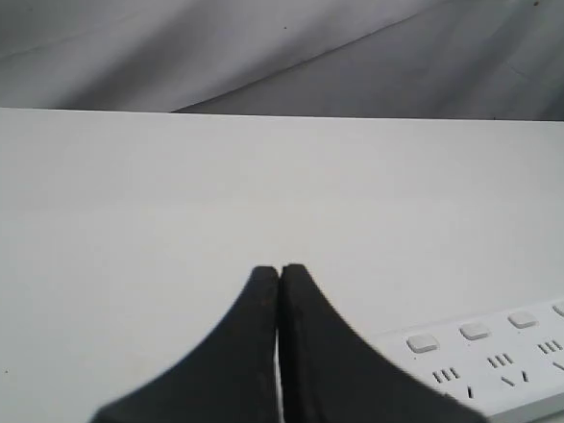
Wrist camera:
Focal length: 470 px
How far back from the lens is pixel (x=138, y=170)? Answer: approx. 51.9 centimeters
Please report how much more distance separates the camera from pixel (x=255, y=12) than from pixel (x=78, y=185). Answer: approx. 34.4 centimeters
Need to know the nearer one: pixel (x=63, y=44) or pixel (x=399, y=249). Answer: pixel (x=399, y=249)
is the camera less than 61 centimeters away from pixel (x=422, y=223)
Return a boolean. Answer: true
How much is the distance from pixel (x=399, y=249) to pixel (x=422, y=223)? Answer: approx. 5.7 centimeters
